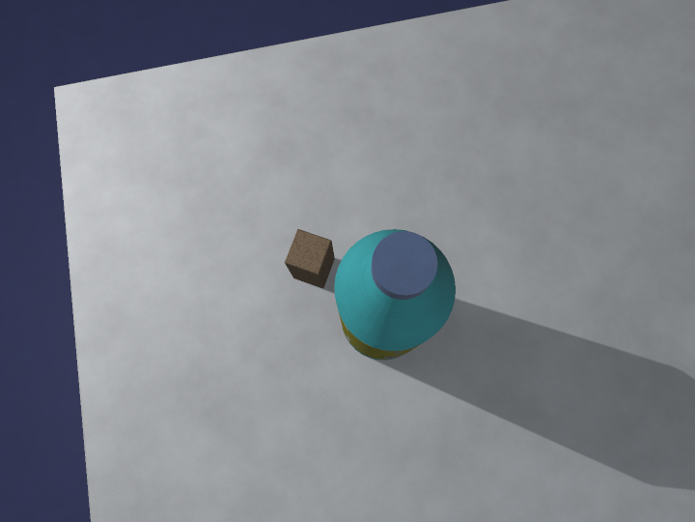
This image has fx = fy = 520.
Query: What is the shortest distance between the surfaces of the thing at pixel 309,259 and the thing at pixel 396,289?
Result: 2.1 centimeters
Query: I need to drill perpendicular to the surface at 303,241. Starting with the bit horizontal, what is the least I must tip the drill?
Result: 90°
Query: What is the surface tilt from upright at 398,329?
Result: 28°
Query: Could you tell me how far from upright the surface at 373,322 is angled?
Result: 28°
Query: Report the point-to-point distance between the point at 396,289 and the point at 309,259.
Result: 16.2 centimeters
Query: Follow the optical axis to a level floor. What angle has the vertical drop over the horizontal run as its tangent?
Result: 77°
